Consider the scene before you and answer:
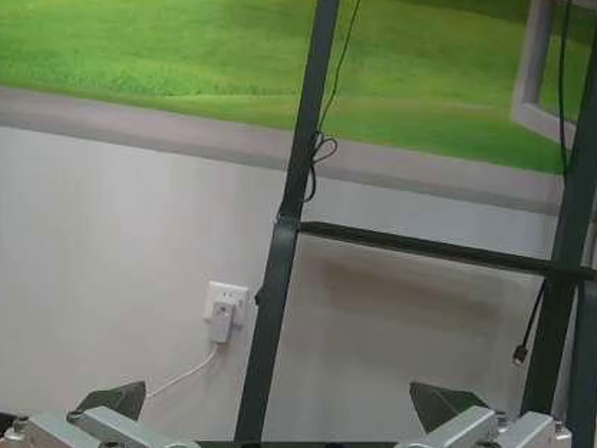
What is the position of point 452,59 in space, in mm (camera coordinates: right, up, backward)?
(310, 332, -1199)

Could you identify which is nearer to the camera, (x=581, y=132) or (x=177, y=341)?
(x=581, y=132)

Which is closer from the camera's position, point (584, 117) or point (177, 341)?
point (584, 117)

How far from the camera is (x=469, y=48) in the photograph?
1200 millimetres

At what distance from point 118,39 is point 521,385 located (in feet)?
3.65

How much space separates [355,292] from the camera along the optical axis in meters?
1.18

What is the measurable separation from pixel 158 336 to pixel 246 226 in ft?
0.99

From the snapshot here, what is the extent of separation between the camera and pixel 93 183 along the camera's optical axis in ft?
3.85

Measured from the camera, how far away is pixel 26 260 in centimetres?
116.7

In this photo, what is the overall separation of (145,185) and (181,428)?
1.727 ft

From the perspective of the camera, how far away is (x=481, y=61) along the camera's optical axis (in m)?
1.20

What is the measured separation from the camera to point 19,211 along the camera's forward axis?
1.17 meters

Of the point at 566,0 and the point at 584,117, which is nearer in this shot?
the point at 584,117

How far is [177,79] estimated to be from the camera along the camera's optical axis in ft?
3.88

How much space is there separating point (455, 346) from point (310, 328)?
0.30 meters

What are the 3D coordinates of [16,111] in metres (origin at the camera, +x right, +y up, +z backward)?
(-0.604, 0.241, -1.173)

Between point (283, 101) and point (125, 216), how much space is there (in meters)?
0.41

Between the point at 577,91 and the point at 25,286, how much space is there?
1218 mm

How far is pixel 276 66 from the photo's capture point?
1190mm

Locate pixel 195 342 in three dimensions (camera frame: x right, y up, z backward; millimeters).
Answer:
(-220, -254, -1173)

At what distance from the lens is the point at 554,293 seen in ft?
3.48
